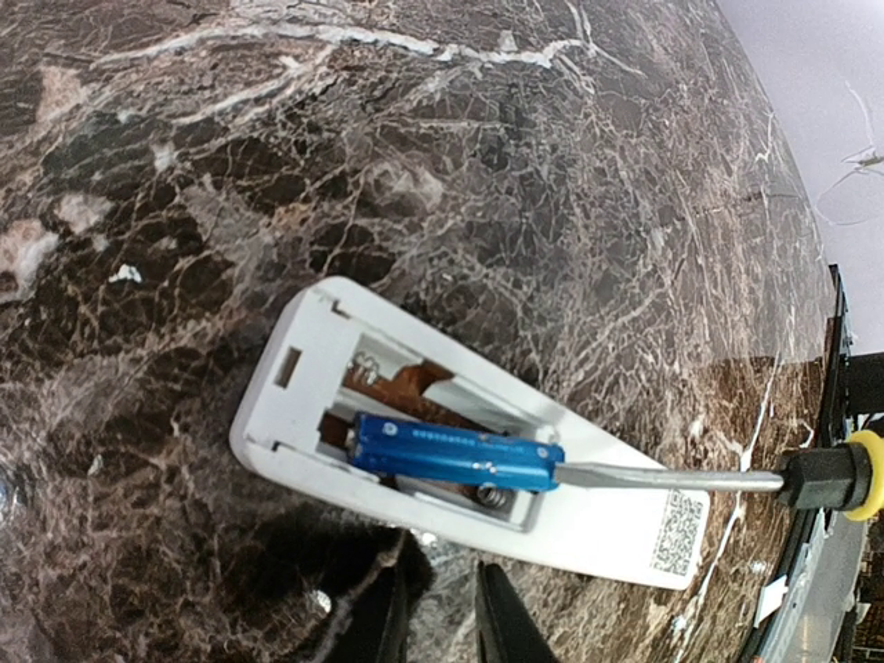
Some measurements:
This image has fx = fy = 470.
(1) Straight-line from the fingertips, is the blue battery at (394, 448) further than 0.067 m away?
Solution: no
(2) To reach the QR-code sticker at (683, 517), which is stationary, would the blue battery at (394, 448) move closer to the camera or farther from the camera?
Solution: farther
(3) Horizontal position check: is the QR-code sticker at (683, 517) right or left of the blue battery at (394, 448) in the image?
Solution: right
